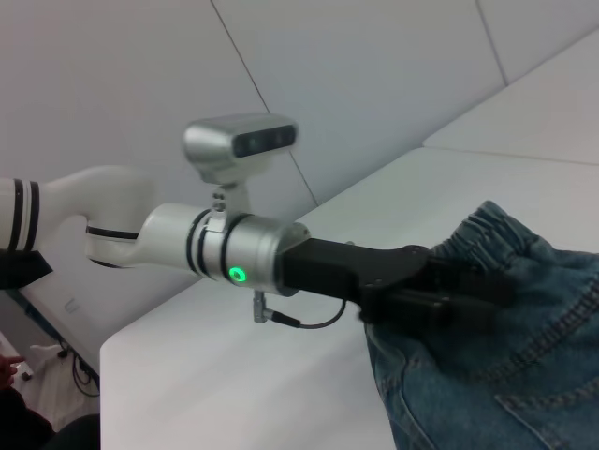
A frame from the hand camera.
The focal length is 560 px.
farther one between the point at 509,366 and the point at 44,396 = The point at 44,396
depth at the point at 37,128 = 769mm
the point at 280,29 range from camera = 846mm
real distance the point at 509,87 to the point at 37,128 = 756mm
